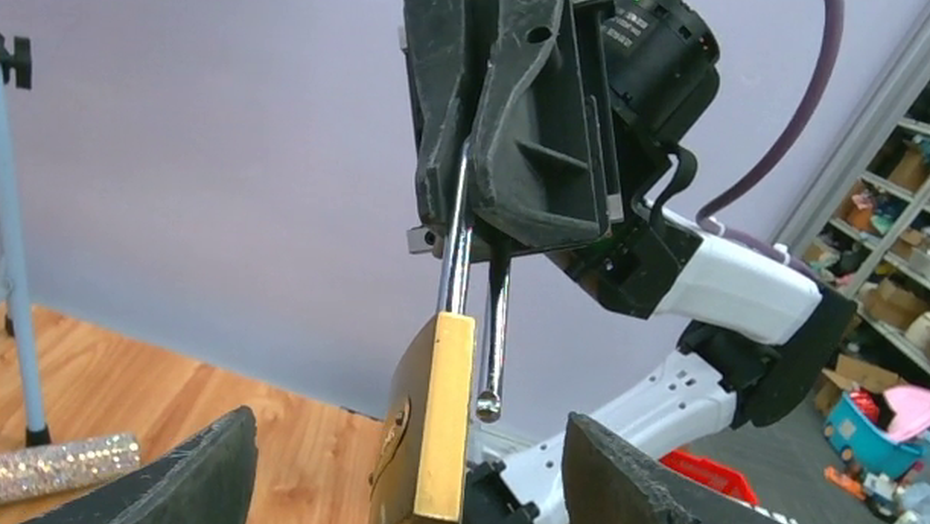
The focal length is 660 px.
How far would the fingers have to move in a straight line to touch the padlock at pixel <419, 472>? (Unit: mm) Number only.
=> 27
